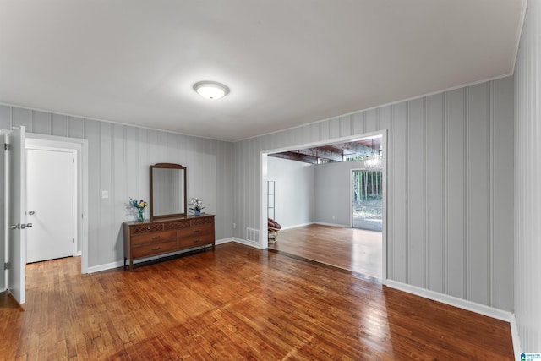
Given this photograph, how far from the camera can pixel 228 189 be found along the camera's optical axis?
593 cm

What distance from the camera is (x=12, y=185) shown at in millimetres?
2984

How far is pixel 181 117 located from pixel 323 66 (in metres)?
2.57

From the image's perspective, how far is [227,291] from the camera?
10.3 feet

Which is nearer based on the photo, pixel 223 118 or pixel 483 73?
pixel 483 73

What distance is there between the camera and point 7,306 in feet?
8.95

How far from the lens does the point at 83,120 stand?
12.6ft

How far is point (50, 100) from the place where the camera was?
305 cm

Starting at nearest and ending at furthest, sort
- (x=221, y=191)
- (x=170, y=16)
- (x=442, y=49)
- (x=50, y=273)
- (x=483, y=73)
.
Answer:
(x=170, y=16), (x=442, y=49), (x=483, y=73), (x=50, y=273), (x=221, y=191)

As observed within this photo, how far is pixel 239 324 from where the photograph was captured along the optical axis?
239 centimetres

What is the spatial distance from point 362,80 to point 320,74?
0.50 meters

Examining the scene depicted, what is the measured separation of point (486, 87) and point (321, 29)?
2148 mm

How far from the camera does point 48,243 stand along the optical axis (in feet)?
14.6

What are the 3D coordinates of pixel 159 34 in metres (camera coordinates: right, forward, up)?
(-0.83, 1.74, 1.09)

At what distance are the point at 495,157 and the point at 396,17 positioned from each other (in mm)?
1986

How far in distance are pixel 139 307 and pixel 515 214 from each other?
4.10 m

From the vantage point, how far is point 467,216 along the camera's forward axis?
267 cm

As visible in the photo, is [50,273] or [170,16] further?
[50,273]

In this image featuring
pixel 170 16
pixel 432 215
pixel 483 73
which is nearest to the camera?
pixel 170 16

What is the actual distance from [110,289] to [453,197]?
180 inches

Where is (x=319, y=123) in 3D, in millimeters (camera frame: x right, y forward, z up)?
(869, 4180, 1027)

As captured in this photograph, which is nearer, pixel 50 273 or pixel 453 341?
pixel 453 341

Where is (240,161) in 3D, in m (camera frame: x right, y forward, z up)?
(-0.75, 5.82, 0.46)
